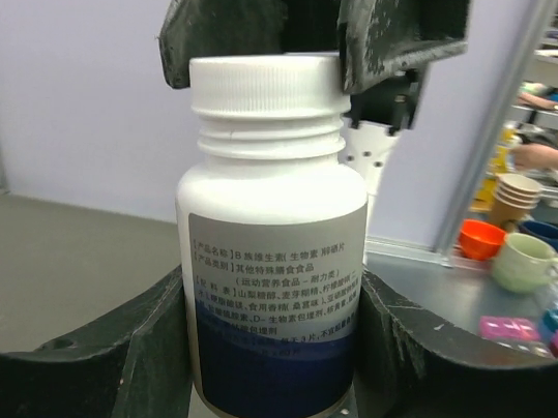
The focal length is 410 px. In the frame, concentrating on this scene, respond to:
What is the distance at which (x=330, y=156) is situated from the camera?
0.095m

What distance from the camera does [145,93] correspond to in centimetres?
78.5

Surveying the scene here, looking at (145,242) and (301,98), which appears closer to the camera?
(301,98)

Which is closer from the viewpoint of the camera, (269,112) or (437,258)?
(269,112)

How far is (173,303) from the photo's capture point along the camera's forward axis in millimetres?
101

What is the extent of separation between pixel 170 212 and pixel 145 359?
863 millimetres

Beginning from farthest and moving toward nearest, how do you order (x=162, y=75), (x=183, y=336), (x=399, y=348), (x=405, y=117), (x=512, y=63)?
(x=162, y=75) → (x=512, y=63) → (x=405, y=117) → (x=183, y=336) → (x=399, y=348)

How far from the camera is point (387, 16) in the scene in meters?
0.098

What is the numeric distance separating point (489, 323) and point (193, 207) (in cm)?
71.5

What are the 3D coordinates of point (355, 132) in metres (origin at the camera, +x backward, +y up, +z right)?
(-0.515, 0.096, 0.096)

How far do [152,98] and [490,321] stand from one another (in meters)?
0.734

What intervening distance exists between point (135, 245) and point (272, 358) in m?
0.733

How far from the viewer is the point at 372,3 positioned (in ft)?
0.275

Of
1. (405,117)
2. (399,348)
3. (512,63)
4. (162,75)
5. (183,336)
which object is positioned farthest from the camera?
(162,75)

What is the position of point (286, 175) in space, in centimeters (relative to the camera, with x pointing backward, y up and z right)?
(-9.0, 0.7, 0.2)

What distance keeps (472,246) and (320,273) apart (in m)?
0.855

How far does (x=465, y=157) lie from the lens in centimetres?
77.7

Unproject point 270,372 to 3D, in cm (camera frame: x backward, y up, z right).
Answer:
(-9.9, -4.1, -0.2)

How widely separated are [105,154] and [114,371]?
0.883m

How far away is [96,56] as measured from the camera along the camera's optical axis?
760mm

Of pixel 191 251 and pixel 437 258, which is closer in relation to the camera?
pixel 191 251

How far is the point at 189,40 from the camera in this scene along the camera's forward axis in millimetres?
101

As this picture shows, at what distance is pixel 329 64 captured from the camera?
0.086 metres
